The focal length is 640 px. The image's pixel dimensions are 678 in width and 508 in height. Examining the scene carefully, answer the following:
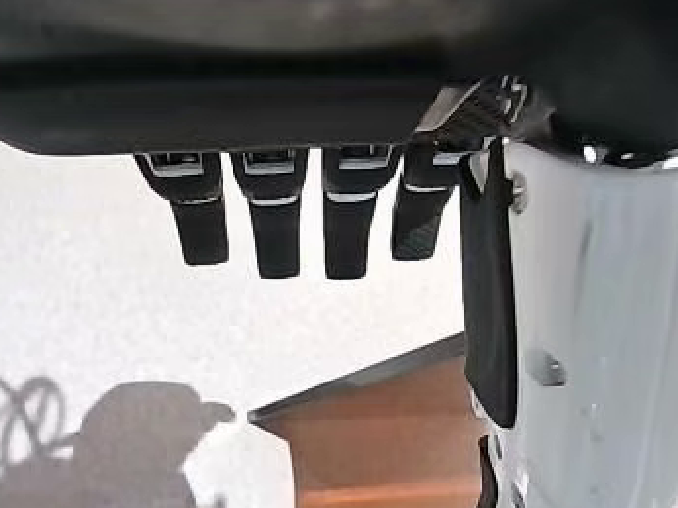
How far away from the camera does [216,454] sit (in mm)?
503

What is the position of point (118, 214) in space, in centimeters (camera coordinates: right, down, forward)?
(-20.6, -3.5, 57.8)

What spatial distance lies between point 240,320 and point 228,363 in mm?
45

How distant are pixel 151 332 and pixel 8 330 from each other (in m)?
0.112

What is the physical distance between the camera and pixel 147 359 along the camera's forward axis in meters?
0.520

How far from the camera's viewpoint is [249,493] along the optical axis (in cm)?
49.8

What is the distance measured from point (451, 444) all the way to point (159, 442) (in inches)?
10.88

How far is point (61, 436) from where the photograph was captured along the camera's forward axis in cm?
46.3

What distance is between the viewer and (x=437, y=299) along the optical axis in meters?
0.677

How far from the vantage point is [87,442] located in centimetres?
46.9

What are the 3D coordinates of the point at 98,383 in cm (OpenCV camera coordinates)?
(-19.7, 10.6, 49.5)

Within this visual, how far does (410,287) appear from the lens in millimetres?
670

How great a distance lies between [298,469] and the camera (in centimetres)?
52.4

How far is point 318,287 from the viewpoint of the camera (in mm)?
625

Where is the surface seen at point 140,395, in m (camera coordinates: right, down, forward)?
(-0.166, 0.117, 0.503)
